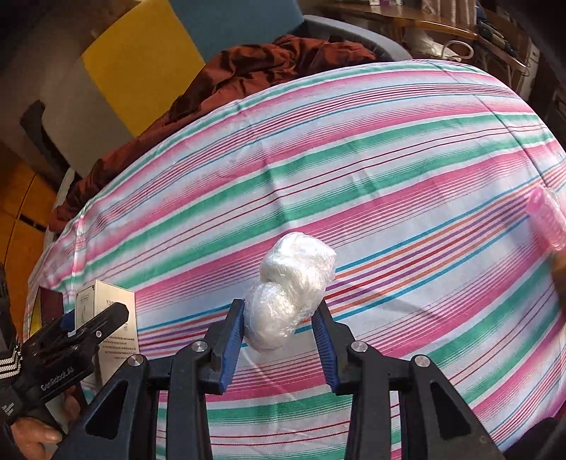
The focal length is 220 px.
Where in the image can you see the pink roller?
(547, 219)

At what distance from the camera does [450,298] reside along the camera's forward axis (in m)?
0.110

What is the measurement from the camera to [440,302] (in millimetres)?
111

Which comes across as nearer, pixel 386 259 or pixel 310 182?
pixel 386 259

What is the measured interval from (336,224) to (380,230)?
0.108ft

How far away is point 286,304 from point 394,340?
7.9 centimetres

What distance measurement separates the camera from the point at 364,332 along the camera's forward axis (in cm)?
12.2

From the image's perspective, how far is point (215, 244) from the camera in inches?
6.89

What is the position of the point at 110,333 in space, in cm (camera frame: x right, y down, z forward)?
(-12.9, 6.6, 12.0)

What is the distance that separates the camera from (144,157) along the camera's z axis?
0.262m

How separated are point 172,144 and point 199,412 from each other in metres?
0.303

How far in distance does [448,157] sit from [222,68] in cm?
41.3

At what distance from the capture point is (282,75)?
33.6 cm

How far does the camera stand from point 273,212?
170 millimetres

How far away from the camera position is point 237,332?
0.092 metres

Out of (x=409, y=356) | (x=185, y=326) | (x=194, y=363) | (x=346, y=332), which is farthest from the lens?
(x=185, y=326)

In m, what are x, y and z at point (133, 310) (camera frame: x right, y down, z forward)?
(-0.142, 0.062, 0.173)

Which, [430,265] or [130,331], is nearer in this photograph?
[430,265]

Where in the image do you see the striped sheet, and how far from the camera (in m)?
(389, 159), 0.158 m
